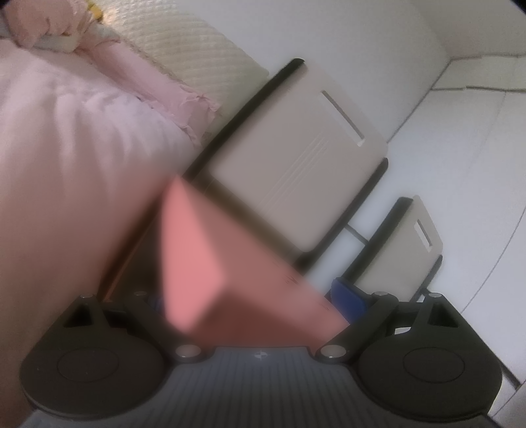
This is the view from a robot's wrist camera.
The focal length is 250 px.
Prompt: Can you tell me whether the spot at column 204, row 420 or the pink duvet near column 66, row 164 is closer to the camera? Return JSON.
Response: {"value": "spot at column 204, row 420"}

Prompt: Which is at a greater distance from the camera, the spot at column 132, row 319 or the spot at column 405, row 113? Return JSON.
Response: {"value": "spot at column 405, row 113"}

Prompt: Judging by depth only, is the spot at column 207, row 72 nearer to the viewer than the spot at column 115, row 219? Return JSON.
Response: {"value": false}

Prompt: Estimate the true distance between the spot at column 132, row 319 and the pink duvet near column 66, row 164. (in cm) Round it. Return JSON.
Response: {"value_cm": 11}

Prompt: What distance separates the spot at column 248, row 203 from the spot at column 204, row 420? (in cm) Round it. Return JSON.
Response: {"value_cm": 45}

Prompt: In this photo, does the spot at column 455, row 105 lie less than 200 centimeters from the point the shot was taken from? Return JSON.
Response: {"value": true}

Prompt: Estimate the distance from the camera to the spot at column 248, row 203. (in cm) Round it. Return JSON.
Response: {"value_cm": 48}

